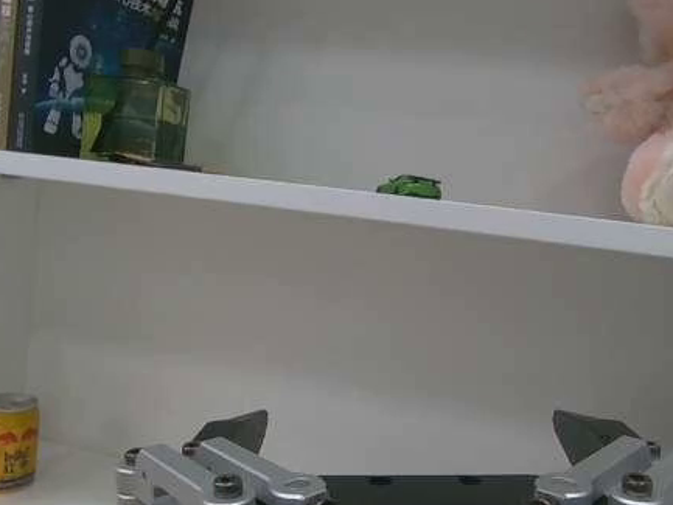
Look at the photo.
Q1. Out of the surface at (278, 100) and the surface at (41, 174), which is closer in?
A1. The surface at (41, 174)

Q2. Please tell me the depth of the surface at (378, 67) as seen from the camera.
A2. 0.658 meters

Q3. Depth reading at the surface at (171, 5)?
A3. 0.681 meters

